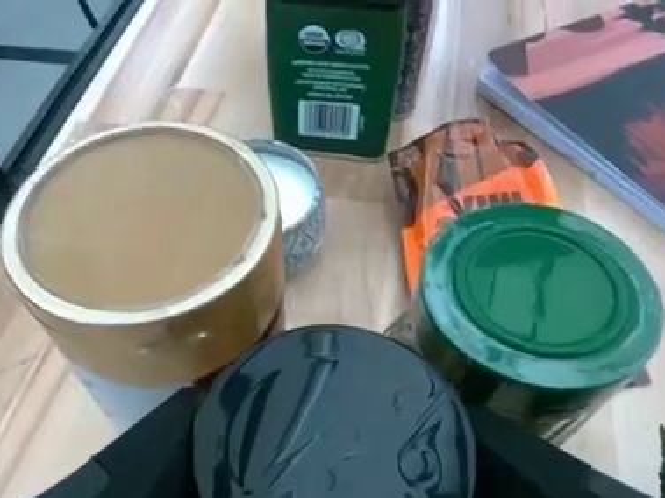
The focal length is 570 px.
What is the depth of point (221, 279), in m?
0.11
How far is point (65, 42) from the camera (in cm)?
166.3
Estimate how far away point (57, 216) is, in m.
0.12
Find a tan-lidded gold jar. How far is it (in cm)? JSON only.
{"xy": [141, 239], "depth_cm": 12.0}
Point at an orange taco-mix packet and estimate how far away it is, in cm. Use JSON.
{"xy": [465, 172], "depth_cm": 25.0}
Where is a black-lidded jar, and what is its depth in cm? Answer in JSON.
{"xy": [336, 444], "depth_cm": 8.9}
